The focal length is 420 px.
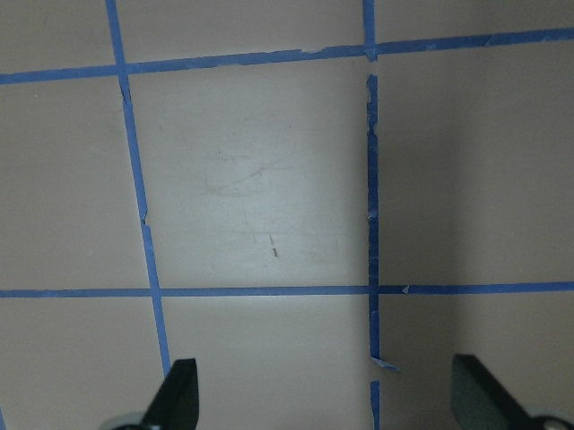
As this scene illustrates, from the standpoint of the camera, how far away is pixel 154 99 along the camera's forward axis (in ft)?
1.343

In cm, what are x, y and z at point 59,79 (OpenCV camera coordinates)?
(-22.9, -13.7, 41.3)

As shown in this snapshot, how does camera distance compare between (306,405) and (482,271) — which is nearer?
(482,271)

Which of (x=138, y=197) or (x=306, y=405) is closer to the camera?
(x=138, y=197)

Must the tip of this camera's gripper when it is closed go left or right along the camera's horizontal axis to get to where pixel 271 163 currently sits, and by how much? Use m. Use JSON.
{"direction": "left", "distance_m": 0.031}

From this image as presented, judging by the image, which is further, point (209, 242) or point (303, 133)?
point (209, 242)

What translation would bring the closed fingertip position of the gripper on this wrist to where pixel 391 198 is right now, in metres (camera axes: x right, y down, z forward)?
(0.089, -0.076, 0.252)

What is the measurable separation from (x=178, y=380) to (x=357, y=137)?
316mm

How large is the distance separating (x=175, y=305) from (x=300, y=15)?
0.329m

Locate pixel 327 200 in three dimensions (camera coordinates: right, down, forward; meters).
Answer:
(0.039, -0.017, 0.419)

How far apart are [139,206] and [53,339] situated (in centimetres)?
20.8

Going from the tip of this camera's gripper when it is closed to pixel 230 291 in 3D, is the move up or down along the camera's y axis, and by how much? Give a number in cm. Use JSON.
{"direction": "down", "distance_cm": 2.5}

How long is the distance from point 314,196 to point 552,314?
27.4 centimetres

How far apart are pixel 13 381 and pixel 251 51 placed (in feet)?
1.630

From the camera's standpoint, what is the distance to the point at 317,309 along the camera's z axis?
17.83 inches

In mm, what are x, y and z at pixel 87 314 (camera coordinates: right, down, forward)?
(-235, 115, 484)

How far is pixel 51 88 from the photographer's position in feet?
1.365

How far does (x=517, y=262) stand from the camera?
41.7 cm

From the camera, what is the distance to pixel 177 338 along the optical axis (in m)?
0.480

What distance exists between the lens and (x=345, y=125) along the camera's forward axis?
0.398 meters

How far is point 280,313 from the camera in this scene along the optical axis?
0.459 metres

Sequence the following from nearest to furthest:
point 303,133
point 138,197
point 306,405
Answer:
point 303,133 < point 138,197 < point 306,405

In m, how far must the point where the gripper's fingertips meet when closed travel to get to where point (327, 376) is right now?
0.339

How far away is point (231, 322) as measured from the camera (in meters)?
0.467

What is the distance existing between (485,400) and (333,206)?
30.8 centimetres

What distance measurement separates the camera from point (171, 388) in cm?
12.4

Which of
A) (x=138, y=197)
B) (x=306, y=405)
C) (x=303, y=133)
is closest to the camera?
(x=303, y=133)
